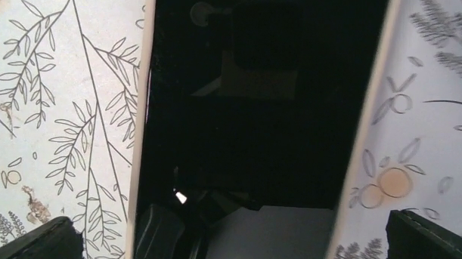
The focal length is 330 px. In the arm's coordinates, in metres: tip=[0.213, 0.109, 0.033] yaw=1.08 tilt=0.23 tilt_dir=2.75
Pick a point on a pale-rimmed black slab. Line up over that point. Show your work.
Pale-rimmed black slab: pixel (263, 85)
Where the gripper would land: (238, 189)
Error right in the picture ≈ 0.010 m
Error up in the picture ≈ 0.039 m
Picture right, in the arm's axes = (cos(yaw), sin(yaw)) = (cos(1.08), sin(1.08)) = (0.471, 0.882)
Picture up, in the arm's axes = (-sin(yaw), cos(yaw)) = (-0.882, 0.471)
Move = error right × picture right + error up × picture up = 0.010 × (0.471, 0.882) + 0.039 × (-0.882, 0.471) = (-0.030, 0.027) m
New position = tip + move = (0.213, 0.109) + (-0.030, 0.027) = (0.183, 0.136) m
Distance to move = √((-0.030)² + 0.027²) = 0.040 m
Lined up already (within 0.02 m)? 0.040 ≥ 0.02, so no
